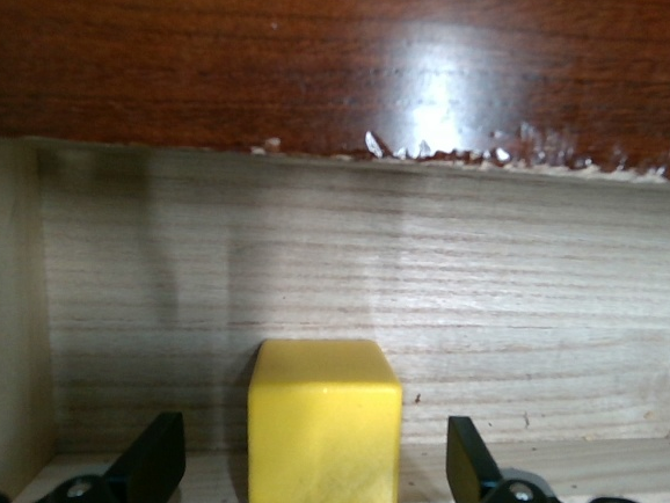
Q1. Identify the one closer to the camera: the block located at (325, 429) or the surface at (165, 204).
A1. The closer one is the block located at (325, 429).

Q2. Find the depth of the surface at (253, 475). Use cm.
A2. 14.2 cm from the camera.

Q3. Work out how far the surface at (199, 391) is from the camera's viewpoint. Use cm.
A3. 18.3 cm.

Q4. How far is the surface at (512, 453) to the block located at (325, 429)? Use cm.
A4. Around 10.1 cm.

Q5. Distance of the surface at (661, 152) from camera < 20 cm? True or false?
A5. true

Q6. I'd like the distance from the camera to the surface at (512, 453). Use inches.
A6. I'd estimate 7.5 in.

